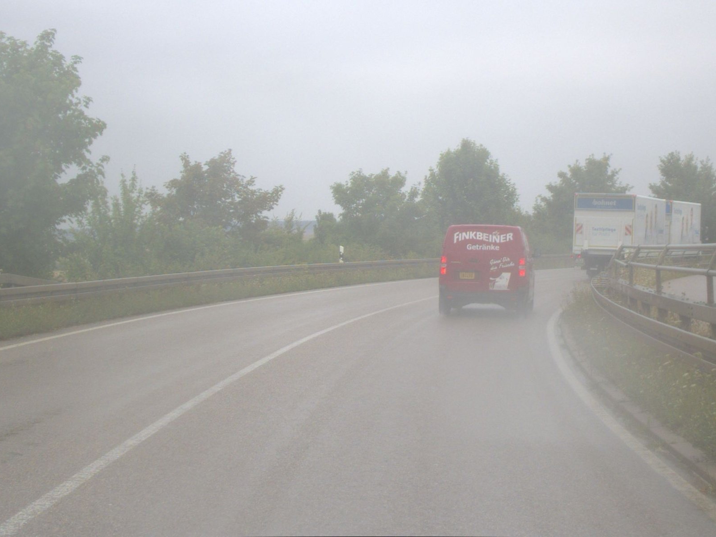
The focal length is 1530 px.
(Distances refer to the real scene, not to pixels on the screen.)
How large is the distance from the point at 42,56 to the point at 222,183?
54.5 feet

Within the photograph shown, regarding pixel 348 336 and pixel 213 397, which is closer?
pixel 213 397

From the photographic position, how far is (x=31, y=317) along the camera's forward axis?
23.0 metres

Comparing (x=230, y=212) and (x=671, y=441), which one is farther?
(x=230, y=212)

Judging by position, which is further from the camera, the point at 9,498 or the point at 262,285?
the point at 262,285

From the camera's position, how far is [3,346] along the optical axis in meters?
20.8

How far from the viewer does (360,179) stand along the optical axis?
2696 inches

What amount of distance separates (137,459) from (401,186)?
58.2 meters

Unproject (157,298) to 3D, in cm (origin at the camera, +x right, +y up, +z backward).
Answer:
(-397, -59, -3038)

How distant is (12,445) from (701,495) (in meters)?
5.02

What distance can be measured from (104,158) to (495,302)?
9.12 meters

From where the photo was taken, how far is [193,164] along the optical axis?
51405 millimetres

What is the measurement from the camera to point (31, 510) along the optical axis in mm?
8539

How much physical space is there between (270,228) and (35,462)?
41592 mm

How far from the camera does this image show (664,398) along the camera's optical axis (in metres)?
13.1

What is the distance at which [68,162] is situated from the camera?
109 feet

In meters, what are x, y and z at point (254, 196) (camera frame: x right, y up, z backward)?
(-3.47, 2.39, -51.54)

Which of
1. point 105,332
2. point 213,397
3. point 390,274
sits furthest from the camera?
point 390,274

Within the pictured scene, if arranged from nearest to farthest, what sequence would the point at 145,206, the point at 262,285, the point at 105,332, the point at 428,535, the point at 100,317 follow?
1. the point at 428,535
2. the point at 105,332
3. the point at 100,317
4. the point at 262,285
5. the point at 145,206

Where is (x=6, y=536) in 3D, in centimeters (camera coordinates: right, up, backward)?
(-180, -136, -788)

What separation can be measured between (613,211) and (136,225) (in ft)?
77.9

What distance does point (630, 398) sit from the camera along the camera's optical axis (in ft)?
49.4

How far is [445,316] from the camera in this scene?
3079 cm
